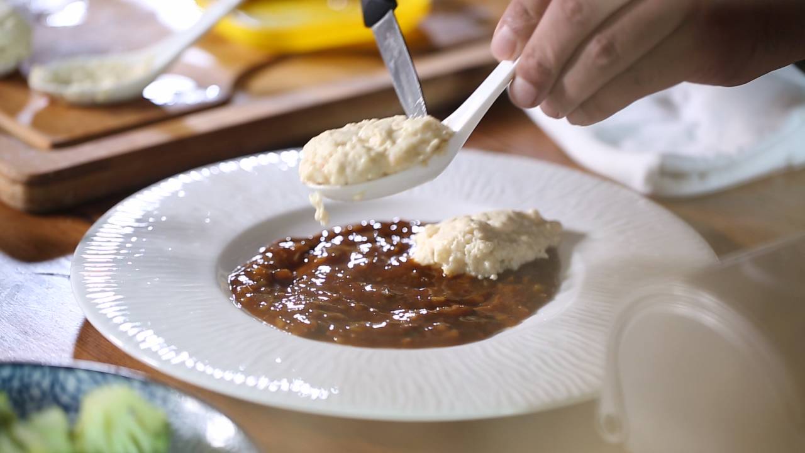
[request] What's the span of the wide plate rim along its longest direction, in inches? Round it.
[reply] 9 inches
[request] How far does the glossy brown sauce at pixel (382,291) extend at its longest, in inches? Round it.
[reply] 5 inches
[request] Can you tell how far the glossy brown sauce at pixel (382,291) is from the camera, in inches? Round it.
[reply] 21 inches
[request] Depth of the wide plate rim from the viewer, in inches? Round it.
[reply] 18 inches
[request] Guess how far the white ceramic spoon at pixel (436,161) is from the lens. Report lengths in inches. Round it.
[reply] 21 inches
